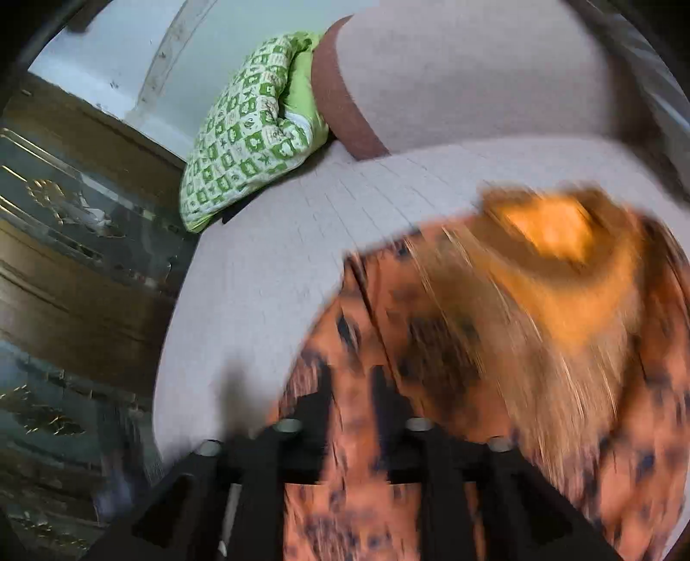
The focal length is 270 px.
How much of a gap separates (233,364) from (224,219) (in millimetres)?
396

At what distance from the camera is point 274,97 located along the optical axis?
0.347 m

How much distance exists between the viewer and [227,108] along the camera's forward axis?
36.7 centimetres

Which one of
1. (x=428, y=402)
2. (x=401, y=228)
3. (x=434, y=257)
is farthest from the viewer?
(x=401, y=228)

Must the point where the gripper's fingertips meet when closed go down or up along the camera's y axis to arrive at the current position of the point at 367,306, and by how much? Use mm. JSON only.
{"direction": "up", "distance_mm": 34}

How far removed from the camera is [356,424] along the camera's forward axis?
207 mm

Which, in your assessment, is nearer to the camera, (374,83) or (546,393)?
(546,393)

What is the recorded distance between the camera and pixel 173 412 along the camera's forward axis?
1.440 feet

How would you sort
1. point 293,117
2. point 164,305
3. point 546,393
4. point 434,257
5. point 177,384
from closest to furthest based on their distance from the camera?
point 546,393, point 434,257, point 293,117, point 177,384, point 164,305

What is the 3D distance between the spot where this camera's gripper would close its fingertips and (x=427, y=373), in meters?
0.091

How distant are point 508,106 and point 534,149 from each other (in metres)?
0.060

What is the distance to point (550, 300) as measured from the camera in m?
0.154

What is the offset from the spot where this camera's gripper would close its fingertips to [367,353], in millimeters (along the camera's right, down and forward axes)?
(15, 6, 96)

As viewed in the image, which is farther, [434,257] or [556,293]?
[434,257]

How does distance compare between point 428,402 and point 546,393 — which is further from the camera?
point 428,402

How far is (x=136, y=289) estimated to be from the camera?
2.815ft

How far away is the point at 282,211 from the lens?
0.439 m

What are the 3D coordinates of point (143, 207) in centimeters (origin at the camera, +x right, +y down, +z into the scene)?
(-84.4, -39.5, 81.1)

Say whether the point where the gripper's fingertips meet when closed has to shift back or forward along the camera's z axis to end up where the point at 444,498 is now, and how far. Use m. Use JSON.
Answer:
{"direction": "back", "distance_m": 0.077}

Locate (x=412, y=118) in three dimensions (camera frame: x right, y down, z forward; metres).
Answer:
(0.085, -0.247, 0.288)

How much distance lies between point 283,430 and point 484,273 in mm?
183

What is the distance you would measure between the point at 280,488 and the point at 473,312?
0.181m

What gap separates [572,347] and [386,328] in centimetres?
15.5

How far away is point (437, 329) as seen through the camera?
204mm

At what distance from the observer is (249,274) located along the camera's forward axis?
420mm

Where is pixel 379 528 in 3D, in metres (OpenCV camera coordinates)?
(0.025, 0.179, 0.156)

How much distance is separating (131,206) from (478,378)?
4.036 feet
